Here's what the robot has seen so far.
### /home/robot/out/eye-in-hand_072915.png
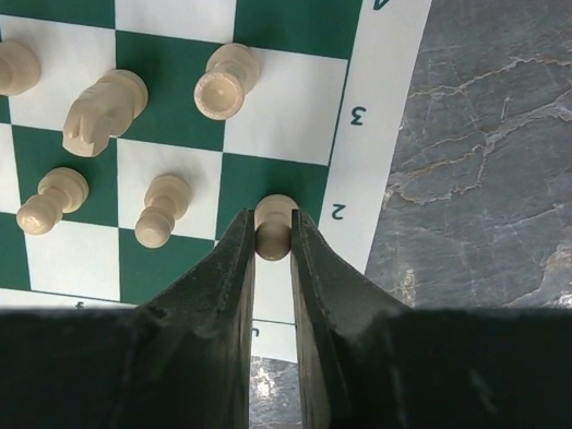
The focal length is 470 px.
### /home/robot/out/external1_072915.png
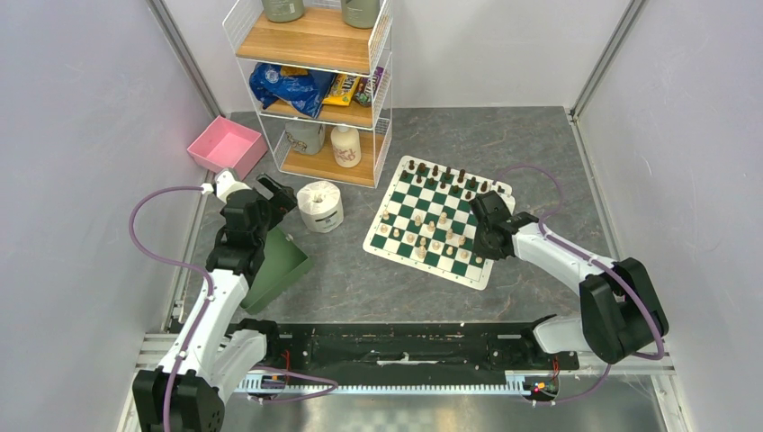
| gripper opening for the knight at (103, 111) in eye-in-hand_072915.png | 1.6cm |
